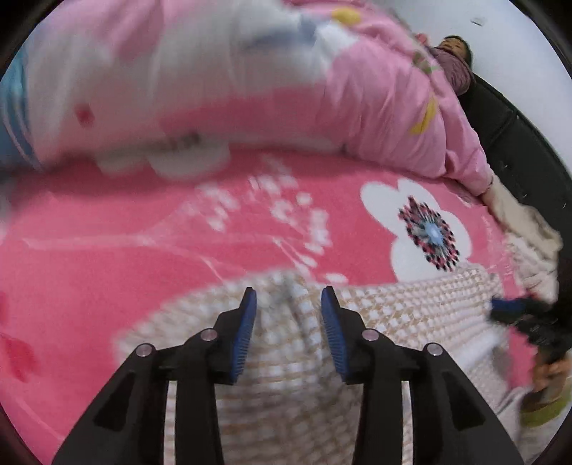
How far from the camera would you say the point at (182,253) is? about 7.0 inches
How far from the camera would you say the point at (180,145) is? about 9.6 inches
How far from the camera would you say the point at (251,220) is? about 8.4 inches
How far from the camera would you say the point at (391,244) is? about 9.7 inches
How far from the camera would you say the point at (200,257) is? about 7.0 inches
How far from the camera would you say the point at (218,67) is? about 5.8 inches
